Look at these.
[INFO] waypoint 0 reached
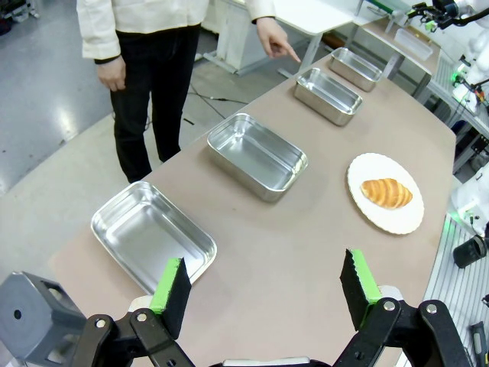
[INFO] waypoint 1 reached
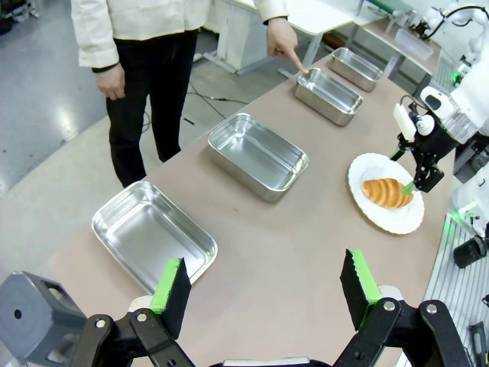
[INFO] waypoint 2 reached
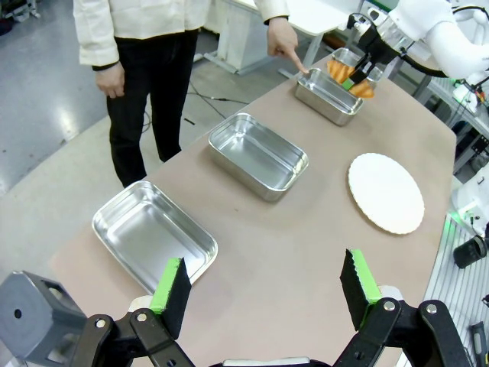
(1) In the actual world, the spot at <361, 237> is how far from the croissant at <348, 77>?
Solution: 0.369 m.
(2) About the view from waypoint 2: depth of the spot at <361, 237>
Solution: 0.530 m.
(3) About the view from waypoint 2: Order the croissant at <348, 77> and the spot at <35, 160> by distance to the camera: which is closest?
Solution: The croissant at <348, 77>.
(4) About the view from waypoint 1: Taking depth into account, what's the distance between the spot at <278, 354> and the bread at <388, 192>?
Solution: 0.414 m.
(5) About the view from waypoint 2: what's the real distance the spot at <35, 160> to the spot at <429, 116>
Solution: 2.148 m.
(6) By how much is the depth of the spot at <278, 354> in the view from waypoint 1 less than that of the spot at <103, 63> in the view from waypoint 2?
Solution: 0.218 m.
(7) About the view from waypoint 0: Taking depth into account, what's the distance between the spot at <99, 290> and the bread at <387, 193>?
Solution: 0.602 m.
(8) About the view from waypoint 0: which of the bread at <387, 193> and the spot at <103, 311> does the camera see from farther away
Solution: The bread at <387, 193>.
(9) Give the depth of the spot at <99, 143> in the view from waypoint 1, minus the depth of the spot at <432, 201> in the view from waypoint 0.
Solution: 0.964 m.
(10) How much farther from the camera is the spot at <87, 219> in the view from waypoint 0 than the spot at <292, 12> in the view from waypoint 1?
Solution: 0.187 m.
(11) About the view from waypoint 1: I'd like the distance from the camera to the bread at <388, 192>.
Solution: 0.567 m.
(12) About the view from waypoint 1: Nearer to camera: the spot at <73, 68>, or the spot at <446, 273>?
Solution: The spot at <446, 273>.
